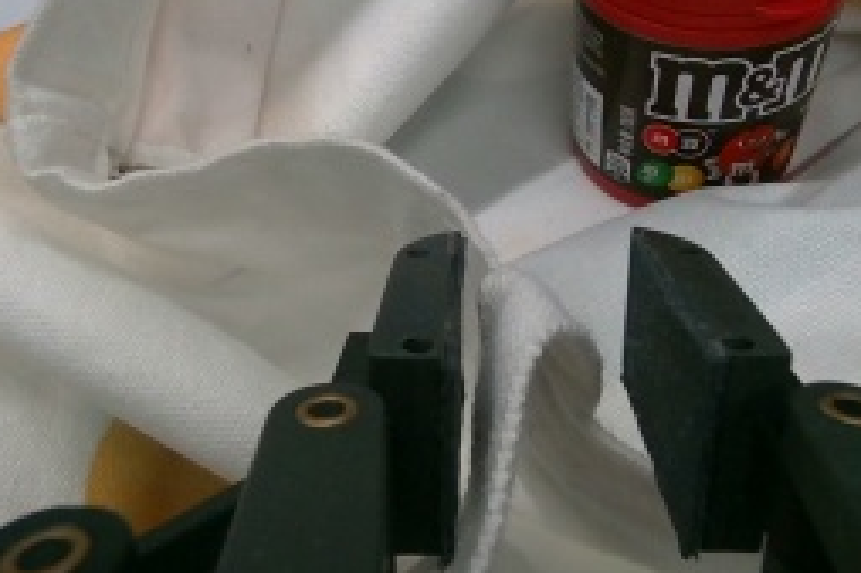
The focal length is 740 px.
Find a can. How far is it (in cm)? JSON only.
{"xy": [710, 11], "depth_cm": 15.3}
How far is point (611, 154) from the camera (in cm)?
19.7
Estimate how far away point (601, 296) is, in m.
0.148
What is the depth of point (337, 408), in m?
0.073
